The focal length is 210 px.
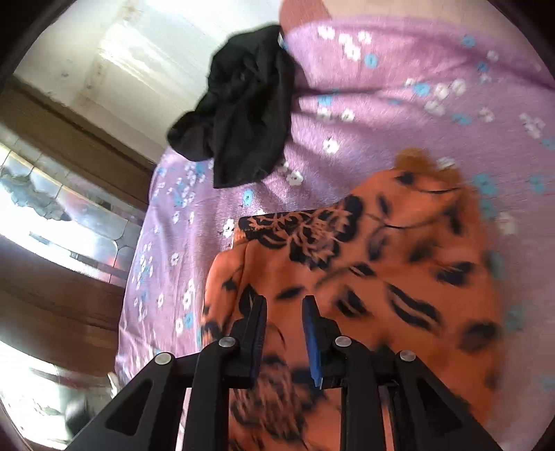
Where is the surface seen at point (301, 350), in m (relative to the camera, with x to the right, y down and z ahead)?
(0.013, 0.065, 0.119)

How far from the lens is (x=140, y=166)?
0.784 metres

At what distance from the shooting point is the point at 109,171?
66.3 cm

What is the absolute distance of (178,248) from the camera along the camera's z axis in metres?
0.340

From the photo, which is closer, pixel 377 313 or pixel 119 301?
pixel 377 313

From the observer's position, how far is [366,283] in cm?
11.5

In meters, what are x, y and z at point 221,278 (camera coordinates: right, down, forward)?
(-0.049, 0.028, 0.171)

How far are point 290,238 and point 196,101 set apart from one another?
0.769 meters

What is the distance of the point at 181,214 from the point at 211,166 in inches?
4.22

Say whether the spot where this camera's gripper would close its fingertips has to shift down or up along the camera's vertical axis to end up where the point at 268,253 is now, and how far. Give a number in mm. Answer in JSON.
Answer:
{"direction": "up", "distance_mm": 29}

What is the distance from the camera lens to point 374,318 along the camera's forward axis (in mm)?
102

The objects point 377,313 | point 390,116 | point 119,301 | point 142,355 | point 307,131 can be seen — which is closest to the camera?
point 377,313

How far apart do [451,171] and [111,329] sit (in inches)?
41.91

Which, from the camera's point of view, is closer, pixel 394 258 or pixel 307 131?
pixel 394 258

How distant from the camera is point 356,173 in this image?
0.201 m

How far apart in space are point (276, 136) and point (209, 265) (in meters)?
0.195

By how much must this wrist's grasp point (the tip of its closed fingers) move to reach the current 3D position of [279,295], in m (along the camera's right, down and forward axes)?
(-0.002, -0.001, 0.015)

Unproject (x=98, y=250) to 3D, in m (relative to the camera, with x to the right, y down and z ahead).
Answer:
(-0.735, 0.025, 0.630)

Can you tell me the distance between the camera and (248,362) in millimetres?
68

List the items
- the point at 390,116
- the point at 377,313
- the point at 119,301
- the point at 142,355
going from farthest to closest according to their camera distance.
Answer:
the point at 119,301, the point at 142,355, the point at 390,116, the point at 377,313

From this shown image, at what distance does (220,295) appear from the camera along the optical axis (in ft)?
0.541

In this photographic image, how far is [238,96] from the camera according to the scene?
0.978ft

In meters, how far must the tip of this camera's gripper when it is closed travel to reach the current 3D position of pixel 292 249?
0.048

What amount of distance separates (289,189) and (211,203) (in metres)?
0.138

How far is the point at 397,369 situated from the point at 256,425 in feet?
0.361

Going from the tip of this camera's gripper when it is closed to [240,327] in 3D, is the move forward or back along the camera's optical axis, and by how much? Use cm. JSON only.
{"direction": "back", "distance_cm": 4.1}

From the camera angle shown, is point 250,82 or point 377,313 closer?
point 377,313
